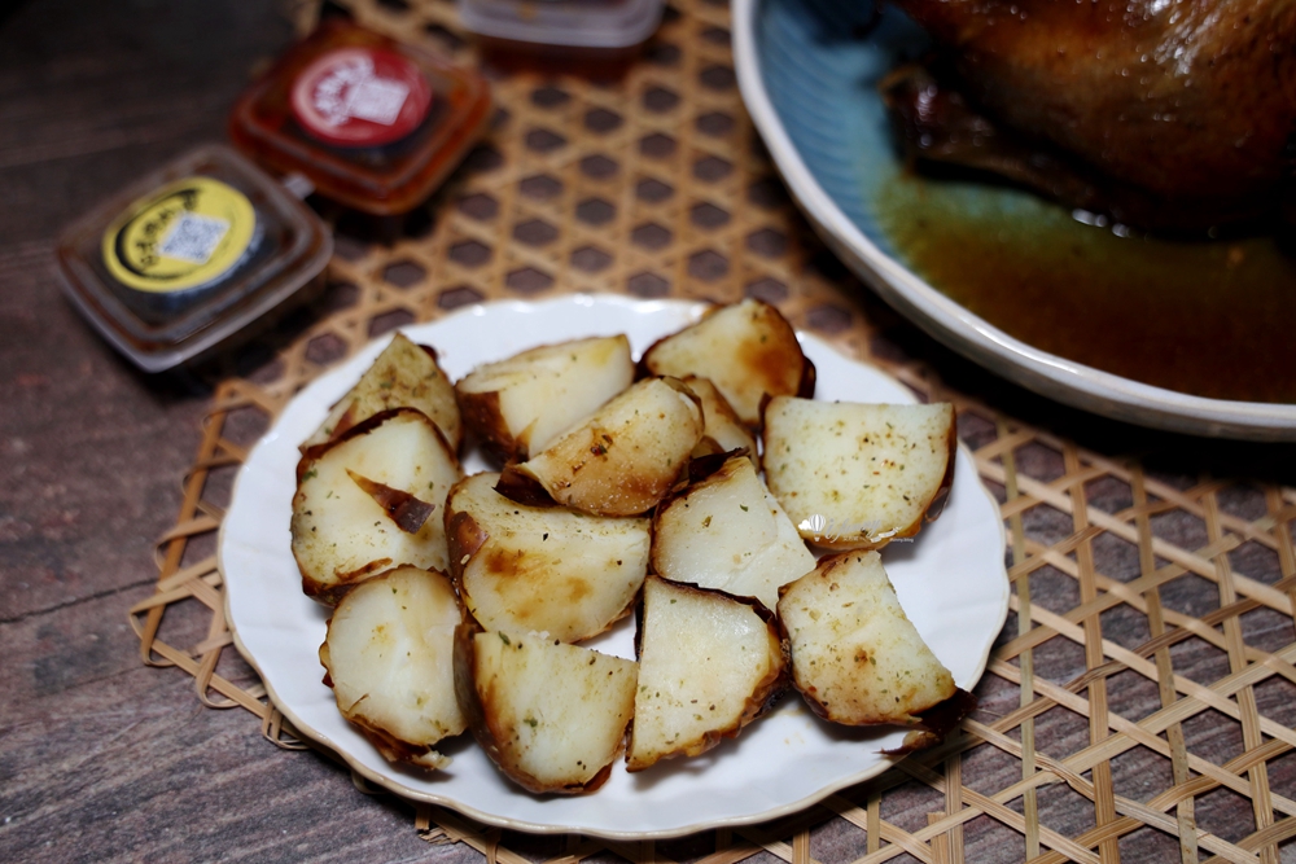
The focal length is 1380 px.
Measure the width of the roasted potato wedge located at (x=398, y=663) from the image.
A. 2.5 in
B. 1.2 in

B

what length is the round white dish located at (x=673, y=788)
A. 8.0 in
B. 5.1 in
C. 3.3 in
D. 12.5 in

A

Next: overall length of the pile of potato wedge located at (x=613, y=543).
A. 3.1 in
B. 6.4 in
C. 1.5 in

B

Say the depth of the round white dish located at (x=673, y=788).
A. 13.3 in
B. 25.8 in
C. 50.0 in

A

